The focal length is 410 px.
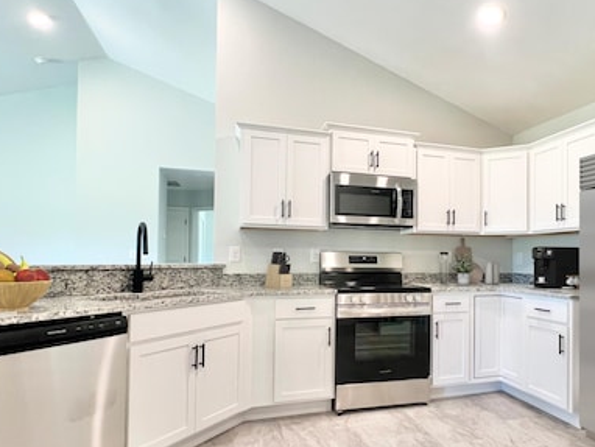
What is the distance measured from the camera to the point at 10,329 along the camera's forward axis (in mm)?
1845

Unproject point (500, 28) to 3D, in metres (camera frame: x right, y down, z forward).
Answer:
(1.53, -1.44, 2.90)

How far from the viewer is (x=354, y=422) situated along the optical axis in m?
2.85

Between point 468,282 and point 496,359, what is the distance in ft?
2.57

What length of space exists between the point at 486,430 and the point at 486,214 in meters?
1.91

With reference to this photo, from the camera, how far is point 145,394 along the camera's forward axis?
7.60ft

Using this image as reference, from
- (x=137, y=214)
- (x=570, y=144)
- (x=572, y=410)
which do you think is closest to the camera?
(x=572, y=410)

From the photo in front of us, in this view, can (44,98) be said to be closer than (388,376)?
No

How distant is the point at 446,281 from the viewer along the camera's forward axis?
3799mm

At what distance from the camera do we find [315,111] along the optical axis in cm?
386

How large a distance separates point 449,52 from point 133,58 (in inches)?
157

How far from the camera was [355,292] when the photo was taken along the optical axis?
3.06 meters

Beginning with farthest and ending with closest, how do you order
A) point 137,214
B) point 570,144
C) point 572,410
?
point 137,214, point 570,144, point 572,410

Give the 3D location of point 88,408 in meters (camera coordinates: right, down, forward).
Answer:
(-0.93, 0.87, 2.05)

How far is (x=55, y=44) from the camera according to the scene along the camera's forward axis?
549 cm

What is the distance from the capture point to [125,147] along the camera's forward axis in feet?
19.5

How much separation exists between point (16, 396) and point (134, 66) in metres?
5.01

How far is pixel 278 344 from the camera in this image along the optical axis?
3021 mm

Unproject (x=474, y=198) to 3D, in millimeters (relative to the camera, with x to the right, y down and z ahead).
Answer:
(1675, -231, 3602)

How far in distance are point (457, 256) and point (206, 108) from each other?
4104 millimetres

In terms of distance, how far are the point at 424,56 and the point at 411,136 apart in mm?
711

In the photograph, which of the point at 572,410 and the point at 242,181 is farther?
the point at 242,181

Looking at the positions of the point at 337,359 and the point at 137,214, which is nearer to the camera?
the point at 337,359
